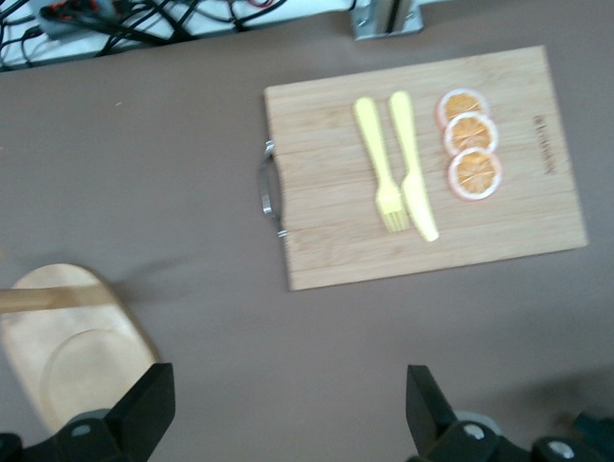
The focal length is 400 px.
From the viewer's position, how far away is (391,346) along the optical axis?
0.43 meters

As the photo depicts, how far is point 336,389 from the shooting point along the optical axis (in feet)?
1.41

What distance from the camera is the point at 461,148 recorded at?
17.13 inches

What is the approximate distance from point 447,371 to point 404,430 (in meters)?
0.08

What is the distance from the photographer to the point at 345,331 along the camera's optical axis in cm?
43.8

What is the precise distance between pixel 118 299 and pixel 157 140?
0.635 ft

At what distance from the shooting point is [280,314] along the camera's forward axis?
0.45 metres

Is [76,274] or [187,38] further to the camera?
[187,38]

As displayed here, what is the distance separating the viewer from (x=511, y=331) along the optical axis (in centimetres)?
42.8

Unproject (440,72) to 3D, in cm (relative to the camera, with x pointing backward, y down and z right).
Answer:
(-45.4, -18.2, 15.4)

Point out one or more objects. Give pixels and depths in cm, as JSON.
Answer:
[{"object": "bamboo cutting board", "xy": [516, 228], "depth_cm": 42.7}]

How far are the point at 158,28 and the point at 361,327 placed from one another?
44.8cm

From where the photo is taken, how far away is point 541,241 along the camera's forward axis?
42.5 cm

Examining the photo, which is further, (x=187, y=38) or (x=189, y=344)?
(x=187, y=38)

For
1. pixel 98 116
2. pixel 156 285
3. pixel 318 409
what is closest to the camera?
pixel 318 409

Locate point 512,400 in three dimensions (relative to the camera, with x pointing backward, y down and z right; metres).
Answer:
(-0.418, 0.184, 0.224)

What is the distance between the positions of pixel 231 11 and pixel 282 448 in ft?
1.71

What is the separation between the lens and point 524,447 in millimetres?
397
